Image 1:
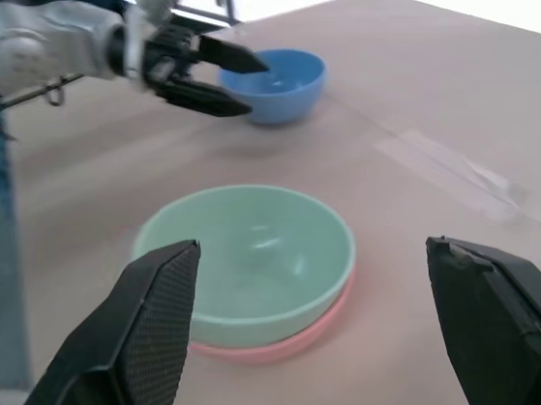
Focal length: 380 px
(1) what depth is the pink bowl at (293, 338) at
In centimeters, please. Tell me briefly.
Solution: Roughly 20.6 cm from the viewpoint.
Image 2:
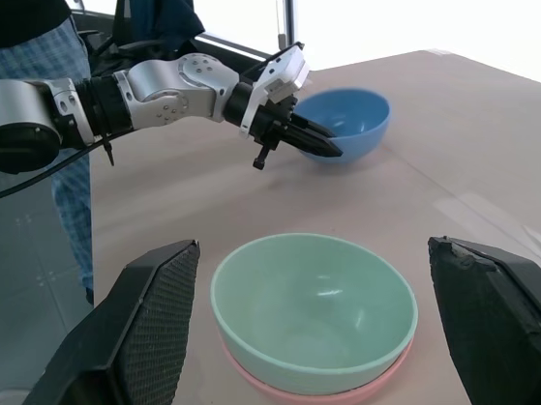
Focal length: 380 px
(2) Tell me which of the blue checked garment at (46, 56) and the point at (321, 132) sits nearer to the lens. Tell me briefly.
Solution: Should be the point at (321, 132).
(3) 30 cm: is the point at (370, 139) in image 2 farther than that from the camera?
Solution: yes
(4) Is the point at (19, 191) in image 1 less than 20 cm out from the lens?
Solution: no
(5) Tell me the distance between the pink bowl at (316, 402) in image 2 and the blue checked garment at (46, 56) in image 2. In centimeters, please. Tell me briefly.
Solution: Around 88.0 cm.
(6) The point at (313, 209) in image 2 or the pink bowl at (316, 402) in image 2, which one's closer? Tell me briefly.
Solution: The pink bowl at (316, 402) in image 2.
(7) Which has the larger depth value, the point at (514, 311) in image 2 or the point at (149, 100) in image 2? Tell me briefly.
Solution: The more distant is the point at (149, 100) in image 2.
